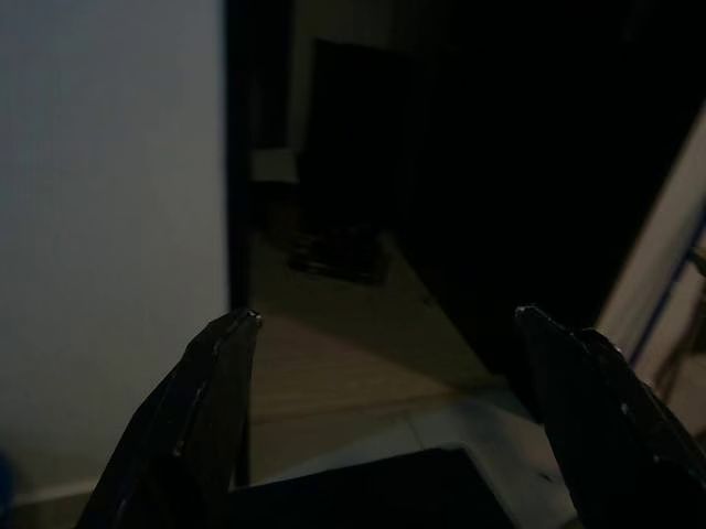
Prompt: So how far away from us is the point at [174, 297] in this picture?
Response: 67.6 cm

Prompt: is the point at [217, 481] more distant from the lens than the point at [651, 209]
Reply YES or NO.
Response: NO

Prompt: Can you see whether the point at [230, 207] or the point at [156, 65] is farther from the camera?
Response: The point at [230, 207]

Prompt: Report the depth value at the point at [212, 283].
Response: 68.5 cm

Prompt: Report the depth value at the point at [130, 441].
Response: 6.9 cm

